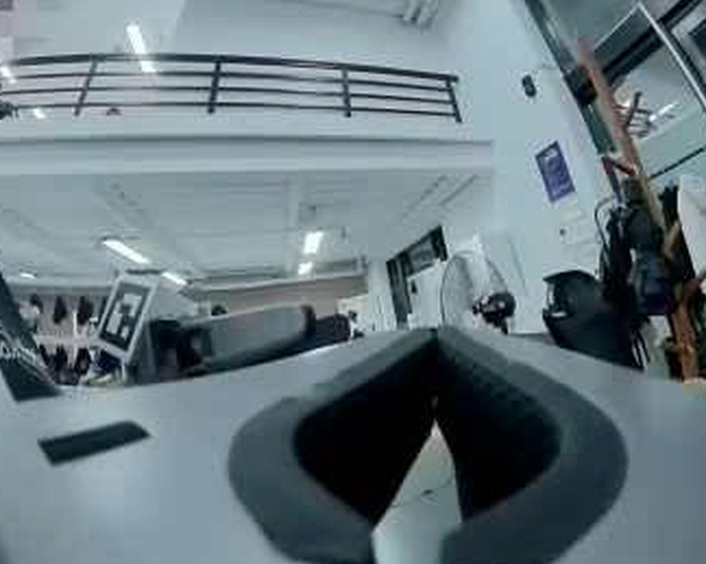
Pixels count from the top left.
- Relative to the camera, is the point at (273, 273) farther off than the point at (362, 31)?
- Yes.
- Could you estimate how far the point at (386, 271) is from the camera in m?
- 6.4 meters.
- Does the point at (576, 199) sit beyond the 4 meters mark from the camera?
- No.
